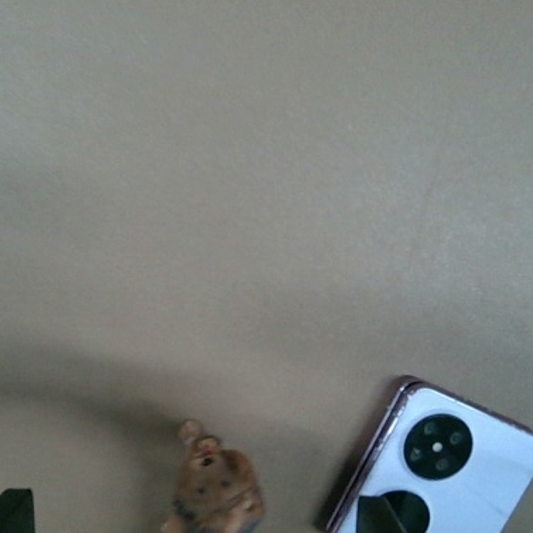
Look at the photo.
**Question:** Sliding the phone straight sideways out of the frame, which way is the shorter trip, left or right?
**Answer:** right

**Question:** If a bug swapped left and right in a detector, which object would it wrongly call the right one, the lion statue or the phone?
**Answer:** the lion statue

